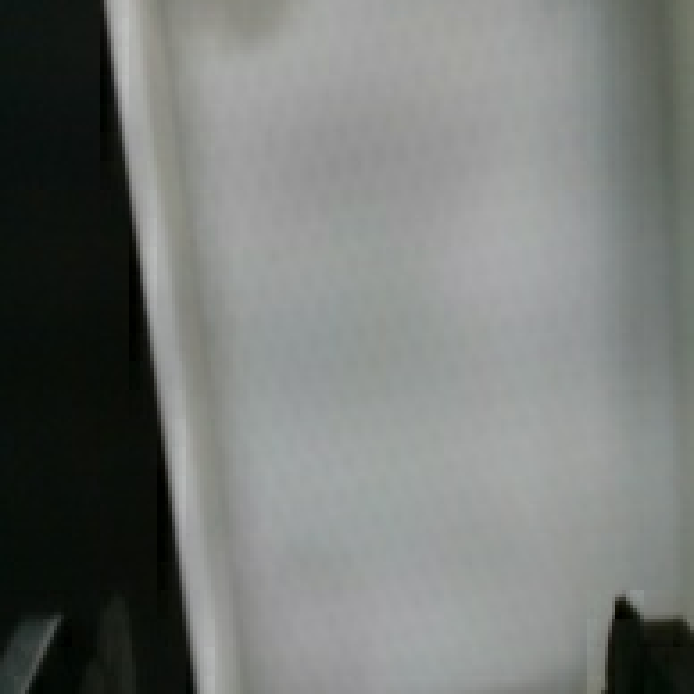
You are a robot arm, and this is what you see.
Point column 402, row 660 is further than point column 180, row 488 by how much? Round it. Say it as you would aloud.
one inch
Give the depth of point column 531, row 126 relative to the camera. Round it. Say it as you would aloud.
seven inches
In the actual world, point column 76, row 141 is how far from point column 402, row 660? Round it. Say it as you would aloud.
five inches
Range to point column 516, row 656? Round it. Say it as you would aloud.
seven inches
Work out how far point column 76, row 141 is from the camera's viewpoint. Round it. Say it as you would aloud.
seven inches
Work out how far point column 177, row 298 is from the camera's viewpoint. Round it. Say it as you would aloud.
seven inches
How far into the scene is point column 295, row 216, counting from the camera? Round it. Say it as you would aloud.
seven inches
